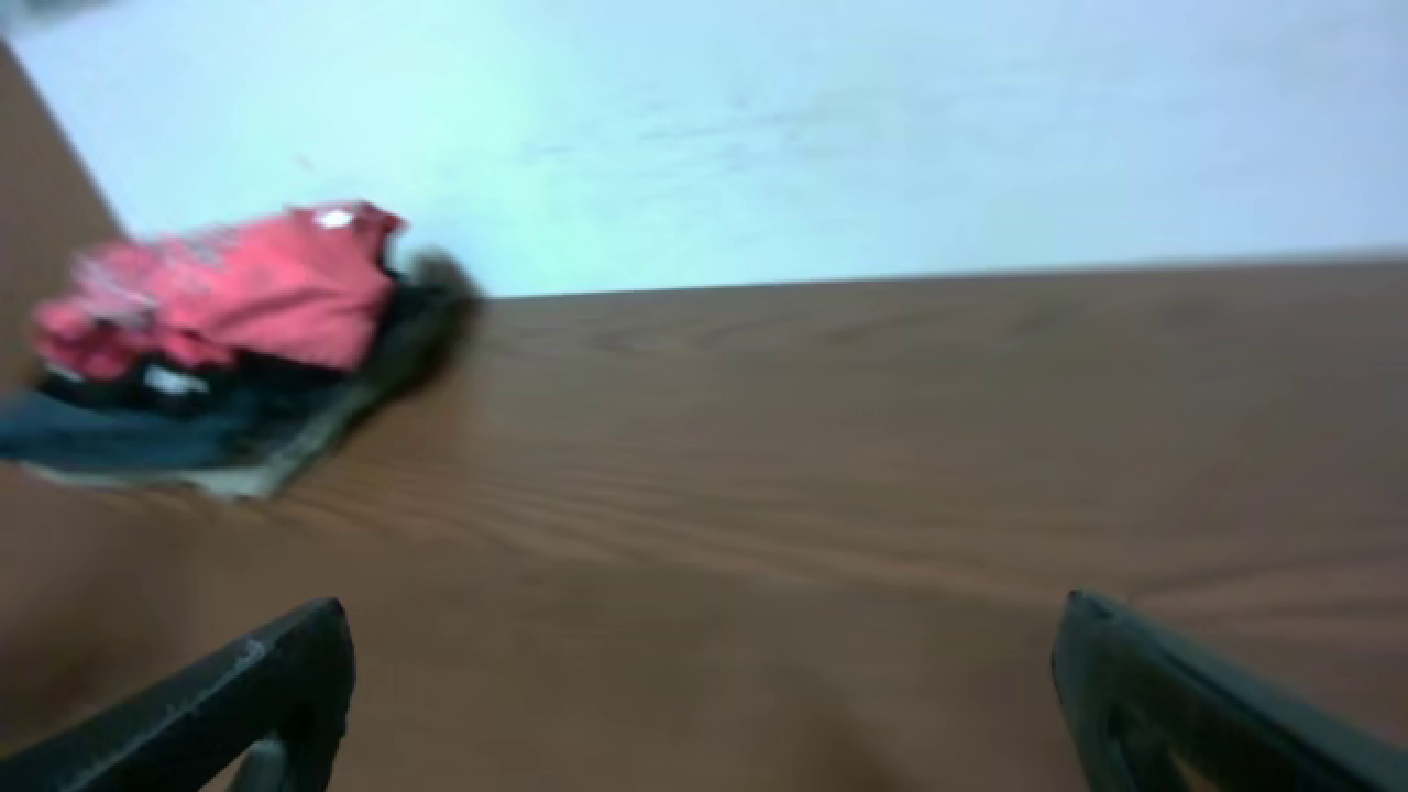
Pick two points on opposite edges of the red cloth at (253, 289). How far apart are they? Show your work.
Real span ≈ 25.2 cm
Edge pixels: (67, 296), (392, 284)
Span in the image = √((392 - 67)² + (296 - 284)²) = 325 px
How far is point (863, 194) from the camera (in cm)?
56.1
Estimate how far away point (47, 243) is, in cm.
87.4
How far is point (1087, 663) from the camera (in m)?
0.088
